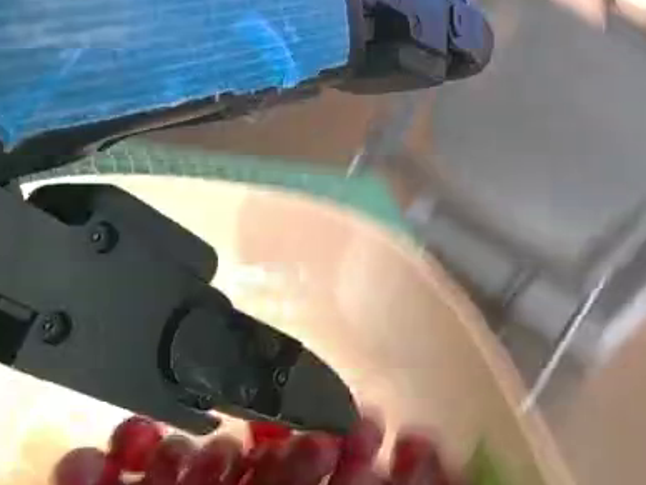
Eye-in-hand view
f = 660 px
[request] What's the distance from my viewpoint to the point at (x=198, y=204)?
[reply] 300mm
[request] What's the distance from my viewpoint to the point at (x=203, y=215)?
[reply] 302mm
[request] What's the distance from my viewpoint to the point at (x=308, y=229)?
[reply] 324mm
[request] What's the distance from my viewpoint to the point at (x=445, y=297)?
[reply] 302mm
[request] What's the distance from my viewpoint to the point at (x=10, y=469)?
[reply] 228mm
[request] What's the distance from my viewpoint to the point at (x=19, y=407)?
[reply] 244mm
